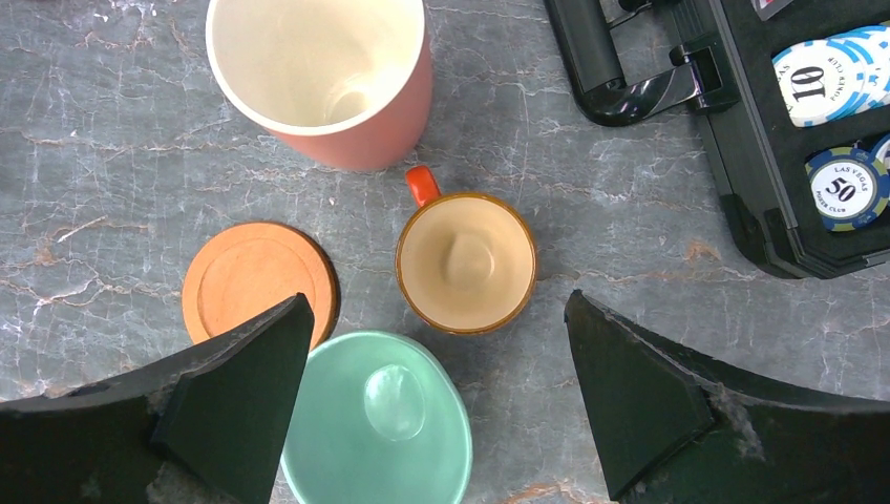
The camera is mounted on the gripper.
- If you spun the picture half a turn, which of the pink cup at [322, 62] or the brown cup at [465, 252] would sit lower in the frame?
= the pink cup
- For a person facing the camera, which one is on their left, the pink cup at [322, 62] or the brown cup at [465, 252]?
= the brown cup
